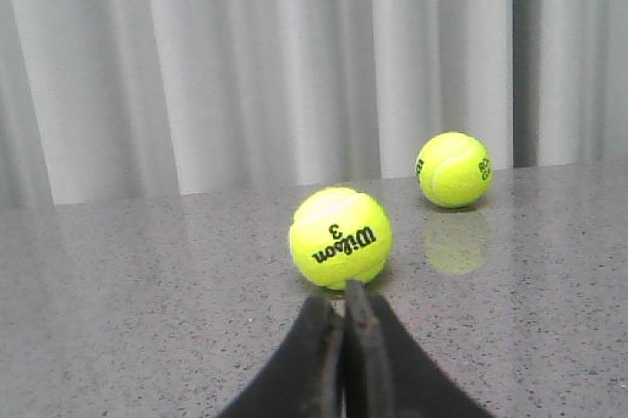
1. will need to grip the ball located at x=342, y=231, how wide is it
2.6 inches
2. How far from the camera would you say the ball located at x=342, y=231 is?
14.6 inches
